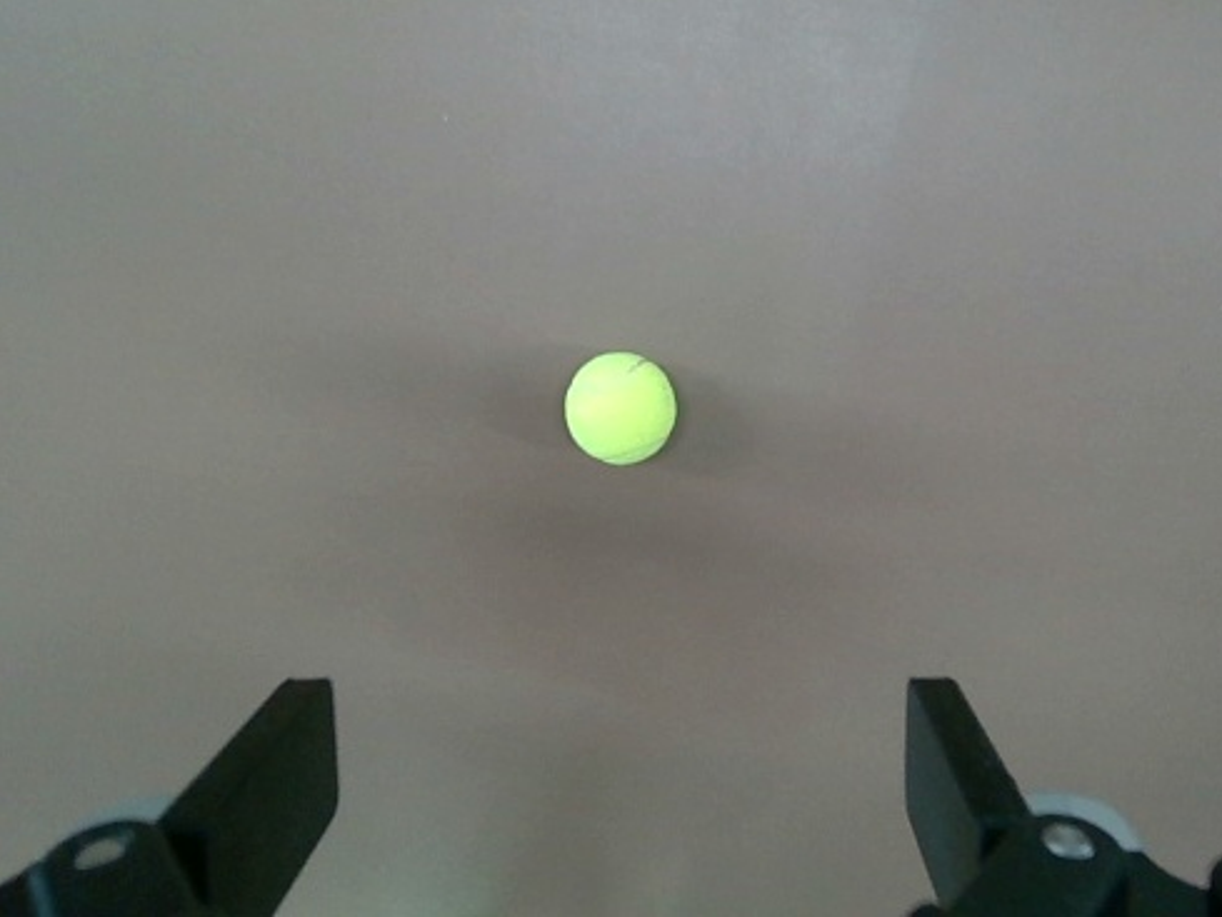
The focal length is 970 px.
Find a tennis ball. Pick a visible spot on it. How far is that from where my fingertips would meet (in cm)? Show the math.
Where the fingertips would meet: pixel (624, 694), depth ≈ 16.4 cm
Tennis ball: pixel (618, 398), depth ≈ 55.6 cm
Forward = object depth - fingertip depth = 55.6 - 16.4 = 39.2 cm
Right of the fingertips ≈ -2.8 cm
Down from the fingertips ≈ -2.2 cm
Straight-line distance = √(forward² + right² + down²) = √(39.2² + (-2.8)² + (-2.2)²) = 39.4 cm
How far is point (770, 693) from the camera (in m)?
0.632
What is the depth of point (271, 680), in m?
0.638
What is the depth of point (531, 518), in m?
0.619
